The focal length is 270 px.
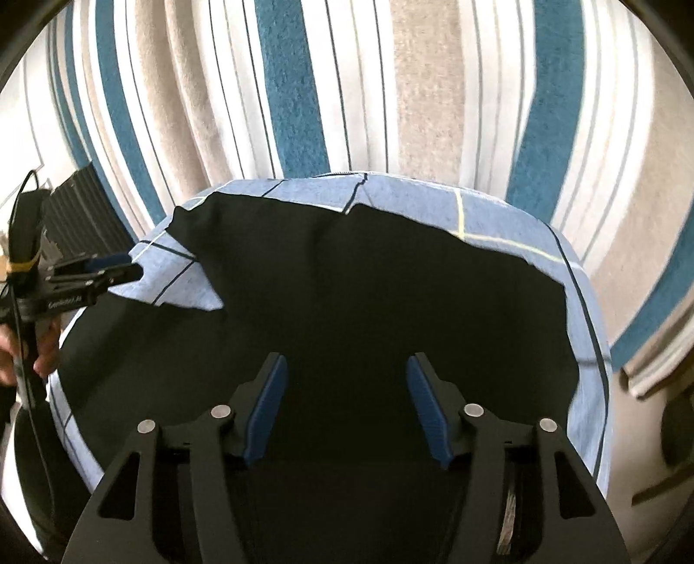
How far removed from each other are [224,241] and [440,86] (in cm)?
38.7

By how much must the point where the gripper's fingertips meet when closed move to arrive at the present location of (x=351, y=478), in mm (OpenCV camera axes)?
(3, 80, 10)

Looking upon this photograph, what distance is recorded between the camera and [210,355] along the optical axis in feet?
0.69

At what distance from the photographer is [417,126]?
0.37m

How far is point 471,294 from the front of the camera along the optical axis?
231 mm

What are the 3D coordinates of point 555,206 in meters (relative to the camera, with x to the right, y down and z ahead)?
(0.389, -0.157, 0.362)

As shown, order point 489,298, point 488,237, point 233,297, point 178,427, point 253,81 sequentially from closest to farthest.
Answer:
1. point 178,427
2. point 489,298
3. point 233,297
4. point 488,237
5. point 253,81

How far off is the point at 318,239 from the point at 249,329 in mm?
131

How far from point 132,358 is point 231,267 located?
155 millimetres

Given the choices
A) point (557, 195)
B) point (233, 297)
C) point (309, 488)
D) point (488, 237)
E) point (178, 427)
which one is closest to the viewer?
point (178, 427)

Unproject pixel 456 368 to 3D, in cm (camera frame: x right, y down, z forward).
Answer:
(8.4, 5.8, 18.5)

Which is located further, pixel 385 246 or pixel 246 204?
pixel 246 204

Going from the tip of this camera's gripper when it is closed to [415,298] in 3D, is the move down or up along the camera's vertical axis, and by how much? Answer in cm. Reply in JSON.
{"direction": "up", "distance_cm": 3.1}

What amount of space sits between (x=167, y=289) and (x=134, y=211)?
3.120 feet

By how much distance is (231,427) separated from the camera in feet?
0.22

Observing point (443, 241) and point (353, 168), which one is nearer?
point (443, 241)

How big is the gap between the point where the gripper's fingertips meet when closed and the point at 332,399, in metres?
0.06

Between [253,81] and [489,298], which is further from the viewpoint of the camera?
[253,81]

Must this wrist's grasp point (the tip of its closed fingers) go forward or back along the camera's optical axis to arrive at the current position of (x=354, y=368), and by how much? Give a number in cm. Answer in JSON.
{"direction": "forward", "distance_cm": 6.5}

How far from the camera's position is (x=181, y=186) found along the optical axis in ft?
2.11

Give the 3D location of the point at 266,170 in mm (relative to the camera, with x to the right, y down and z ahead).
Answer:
(-187, -295, 588)

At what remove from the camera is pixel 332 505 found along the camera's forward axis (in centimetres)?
12.8

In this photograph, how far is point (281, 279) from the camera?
266 mm

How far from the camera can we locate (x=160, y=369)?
20.1 cm

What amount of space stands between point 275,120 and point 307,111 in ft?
0.30

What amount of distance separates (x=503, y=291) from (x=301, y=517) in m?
0.25

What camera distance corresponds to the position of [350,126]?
432 millimetres
